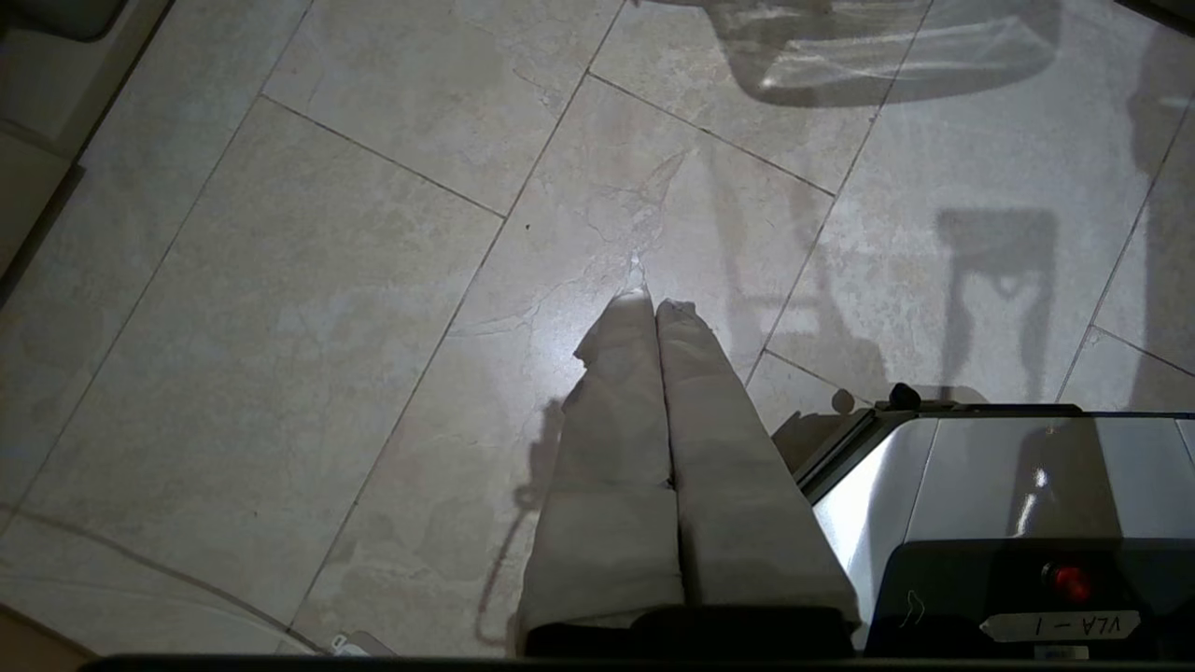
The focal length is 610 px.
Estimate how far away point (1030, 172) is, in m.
0.73
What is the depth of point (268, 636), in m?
0.69
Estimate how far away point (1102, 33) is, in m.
0.74
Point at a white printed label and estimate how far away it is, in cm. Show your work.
Position in the image: (1060, 624)
Edges: (980, 629), (1138, 625)
Size in pixels = sqrt((1138 - 980)**2 + (629 - 625)**2) = 158 px
Real size ~ 12.0 cm
Depth = focal length * real size / size in pixels = 610 * 12.0 / 158 = 46.3 cm
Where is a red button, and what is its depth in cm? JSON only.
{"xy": [1070, 579], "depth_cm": 44.6}
